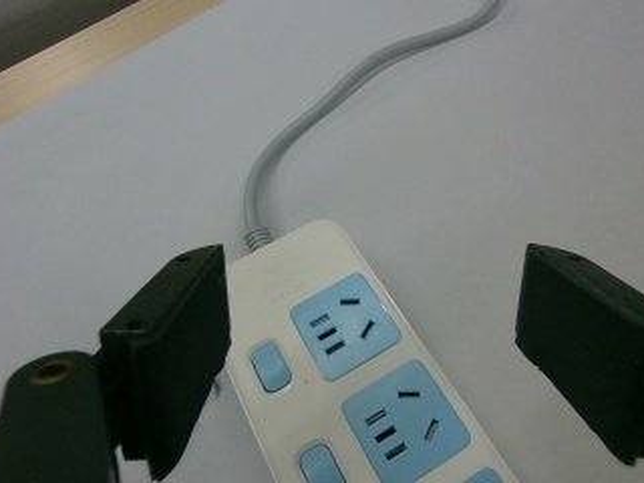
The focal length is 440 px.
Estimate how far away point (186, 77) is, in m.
0.31
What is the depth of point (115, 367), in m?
0.07
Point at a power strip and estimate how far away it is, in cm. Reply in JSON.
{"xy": [363, 417], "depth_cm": 15.7}
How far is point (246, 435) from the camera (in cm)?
18.5
